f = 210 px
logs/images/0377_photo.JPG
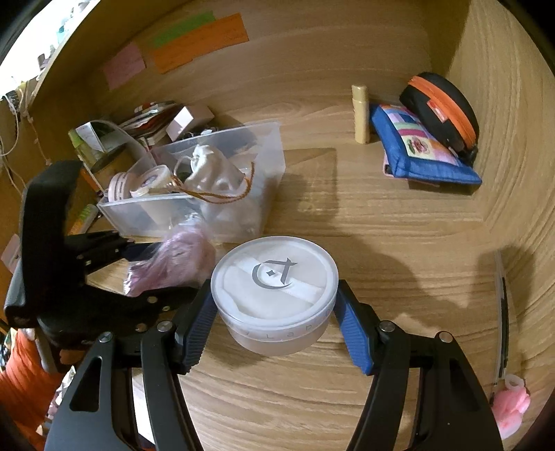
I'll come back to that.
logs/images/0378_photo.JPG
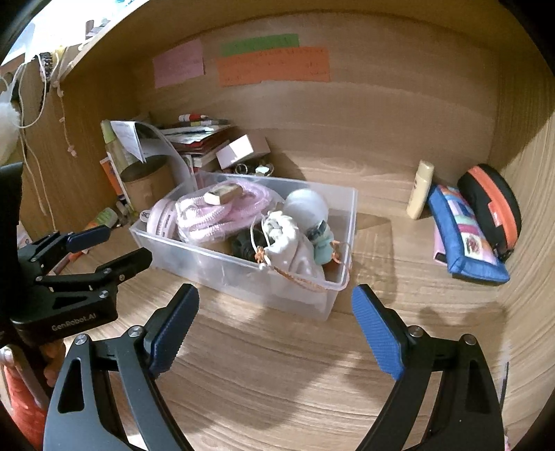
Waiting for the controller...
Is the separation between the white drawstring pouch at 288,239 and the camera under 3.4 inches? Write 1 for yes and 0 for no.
0

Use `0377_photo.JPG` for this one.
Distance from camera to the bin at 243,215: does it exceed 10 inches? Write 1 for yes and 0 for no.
0

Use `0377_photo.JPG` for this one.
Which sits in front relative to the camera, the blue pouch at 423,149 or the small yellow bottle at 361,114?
It's the blue pouch.

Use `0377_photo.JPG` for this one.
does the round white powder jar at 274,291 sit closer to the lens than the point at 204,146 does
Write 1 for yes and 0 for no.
1

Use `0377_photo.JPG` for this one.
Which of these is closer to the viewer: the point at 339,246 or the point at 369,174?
The point at 339,246.

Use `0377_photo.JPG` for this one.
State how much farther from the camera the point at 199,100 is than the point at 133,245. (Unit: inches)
Around 7.2 inches deeper.

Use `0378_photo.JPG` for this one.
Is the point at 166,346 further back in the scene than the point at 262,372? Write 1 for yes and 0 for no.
0

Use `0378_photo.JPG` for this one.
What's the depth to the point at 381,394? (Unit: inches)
It's about 5.2 inches away.

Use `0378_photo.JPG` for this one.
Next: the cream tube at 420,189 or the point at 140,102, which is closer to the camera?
The cream tube at 420,189 is closer to the camera.

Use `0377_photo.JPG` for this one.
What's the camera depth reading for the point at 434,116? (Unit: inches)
Around 6.6 inches.

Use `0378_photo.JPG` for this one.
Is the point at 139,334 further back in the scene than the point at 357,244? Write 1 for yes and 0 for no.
0

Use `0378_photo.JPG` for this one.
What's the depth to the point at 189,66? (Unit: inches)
The camera is 12.4 inches from the point at 189,66.

